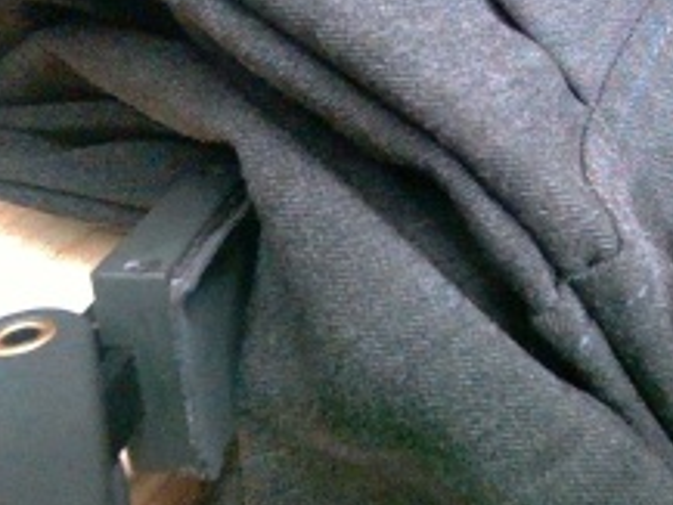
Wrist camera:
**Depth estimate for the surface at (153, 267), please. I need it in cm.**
approximately 7.3 cm

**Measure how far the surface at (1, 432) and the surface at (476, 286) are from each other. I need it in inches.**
approximately 1.9 in

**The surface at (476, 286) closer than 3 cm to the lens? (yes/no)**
no

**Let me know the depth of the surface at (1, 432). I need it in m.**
approximately 0.064 m

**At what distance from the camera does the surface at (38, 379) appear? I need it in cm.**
approximately 6.9 cm

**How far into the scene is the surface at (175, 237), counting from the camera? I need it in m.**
approximately 0.077 m

